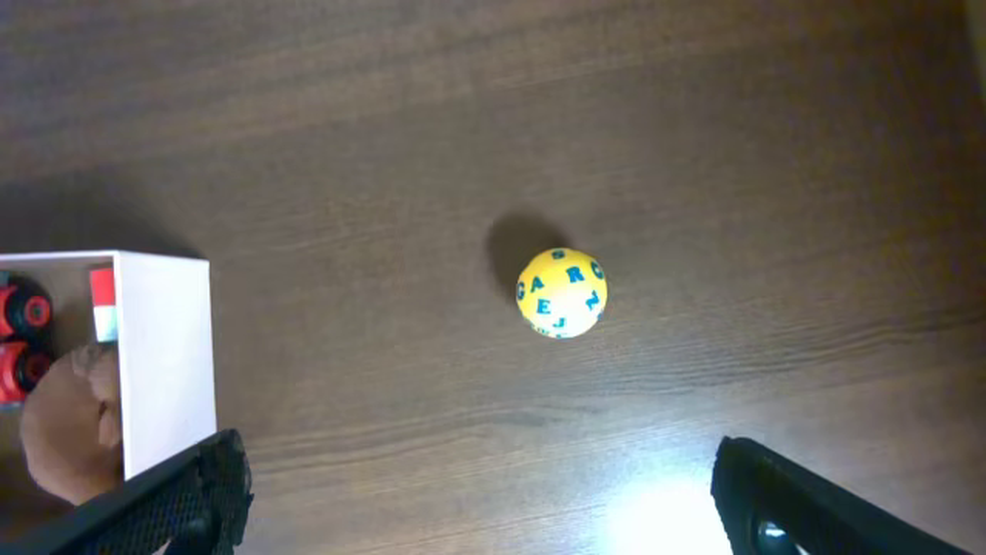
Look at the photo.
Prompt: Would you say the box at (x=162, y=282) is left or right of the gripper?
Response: left

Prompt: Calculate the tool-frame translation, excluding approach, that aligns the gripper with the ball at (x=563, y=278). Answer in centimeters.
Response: 4.9 to the right, then 7.3 down

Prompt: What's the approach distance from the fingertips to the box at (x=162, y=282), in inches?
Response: 8.7

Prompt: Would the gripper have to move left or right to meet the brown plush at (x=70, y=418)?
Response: left

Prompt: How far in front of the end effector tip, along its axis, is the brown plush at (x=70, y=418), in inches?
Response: 7.1

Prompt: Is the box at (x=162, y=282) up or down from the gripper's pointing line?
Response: down

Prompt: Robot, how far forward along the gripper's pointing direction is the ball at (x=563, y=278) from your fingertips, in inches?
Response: 9.5

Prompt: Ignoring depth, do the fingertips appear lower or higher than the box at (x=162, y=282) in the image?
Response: lower

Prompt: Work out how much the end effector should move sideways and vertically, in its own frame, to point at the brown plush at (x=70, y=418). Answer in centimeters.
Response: 27.4 to the left, then 14.7 down

